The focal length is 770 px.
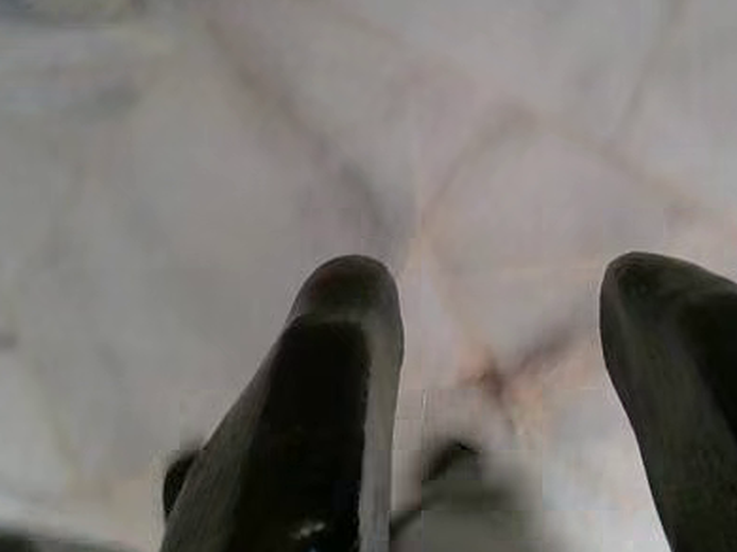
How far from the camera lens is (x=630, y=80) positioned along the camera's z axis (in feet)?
2.171

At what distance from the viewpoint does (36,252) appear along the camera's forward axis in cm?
75.5

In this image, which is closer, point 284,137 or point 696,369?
point 696,369

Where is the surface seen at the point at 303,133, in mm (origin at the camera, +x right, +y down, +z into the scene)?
(-61, -133, 714)

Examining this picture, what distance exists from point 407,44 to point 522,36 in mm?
108

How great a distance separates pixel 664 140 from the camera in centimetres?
64.9

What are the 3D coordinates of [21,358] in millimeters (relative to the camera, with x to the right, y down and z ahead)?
(-322, 76, 737)

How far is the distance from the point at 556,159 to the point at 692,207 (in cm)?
12.4

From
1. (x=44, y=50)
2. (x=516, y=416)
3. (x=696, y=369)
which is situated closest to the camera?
(x=696, y=369)

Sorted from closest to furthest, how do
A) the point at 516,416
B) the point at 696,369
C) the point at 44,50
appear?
the point at 696,369
the point at 516,416
the point at 44,50

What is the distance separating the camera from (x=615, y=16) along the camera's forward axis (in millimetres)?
673

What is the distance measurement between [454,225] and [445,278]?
0.158 ft

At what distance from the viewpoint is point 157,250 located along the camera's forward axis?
72.4 centimetres

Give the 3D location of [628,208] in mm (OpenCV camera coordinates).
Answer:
(226, -58, 648)

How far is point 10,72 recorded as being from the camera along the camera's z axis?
82.0 centimetres

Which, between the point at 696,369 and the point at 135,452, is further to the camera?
the point at 135,452

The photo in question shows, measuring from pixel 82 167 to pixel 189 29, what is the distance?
17.4cm

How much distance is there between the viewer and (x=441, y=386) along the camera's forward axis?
65.5 centimetres

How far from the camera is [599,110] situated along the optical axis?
66.3 cm

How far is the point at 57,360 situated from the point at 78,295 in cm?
6.1

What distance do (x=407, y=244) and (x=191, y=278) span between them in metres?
0.201

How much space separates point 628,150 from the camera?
654mm
